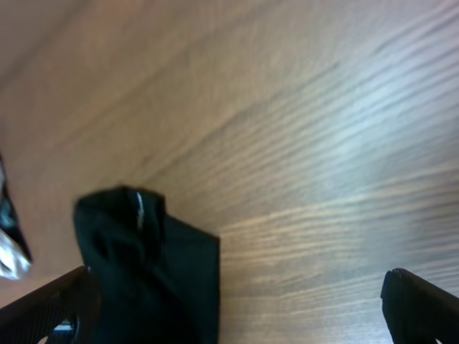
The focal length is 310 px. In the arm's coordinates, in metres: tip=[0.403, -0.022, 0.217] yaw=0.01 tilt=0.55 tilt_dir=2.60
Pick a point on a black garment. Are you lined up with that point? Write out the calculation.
Black garment: at (150, 256)
Where the gripper would land: (352, 176)
Gap right in the picture ≈ -0.251 m
Gap up in the picture ≈ -0.130 m
Picture right, in the arm's axes = (cos(yaw), sin(yaw)) = (cos(0.01), sin(0.01)) = (1.000, 0.010)
Picture up, in the arm's axes = (-sin(yaw), cos(yaw)) = (-0.010, 1.000)
Move = gap right × picture right + gap up × picture up = -0.251 × (1.000, 0.010) + (-0.130) × (-0.010, 1.000) = (-0.250, -0.133) m
New position = tip + move = (0.403, -0.022) + (-0.250, -0.133) = (0.153, -0.155) m
Distance to move = √((-0.250)² + (-0.133)²) = 0.283 m
Lined up (within 0.02 m)? 0.283 ≥ 0.02, so no
